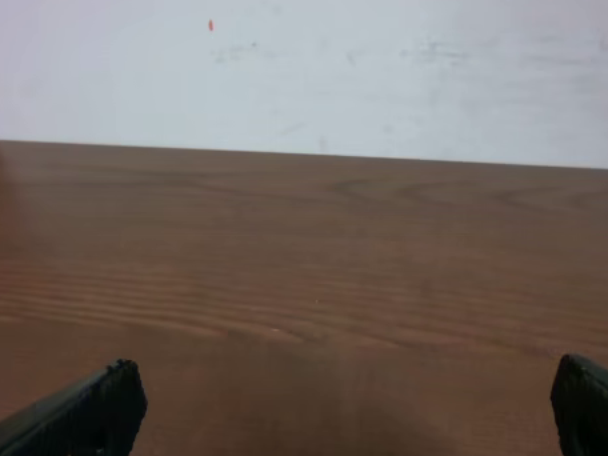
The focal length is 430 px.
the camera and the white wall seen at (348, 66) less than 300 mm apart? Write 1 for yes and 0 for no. 0
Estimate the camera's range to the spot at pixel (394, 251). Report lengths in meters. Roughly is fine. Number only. 0.42
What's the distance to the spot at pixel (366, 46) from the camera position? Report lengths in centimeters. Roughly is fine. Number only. 52
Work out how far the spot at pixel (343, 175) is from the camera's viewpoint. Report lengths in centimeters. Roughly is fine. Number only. 56
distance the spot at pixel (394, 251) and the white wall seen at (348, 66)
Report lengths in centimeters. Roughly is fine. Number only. 26
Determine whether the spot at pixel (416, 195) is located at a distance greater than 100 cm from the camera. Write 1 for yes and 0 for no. 0
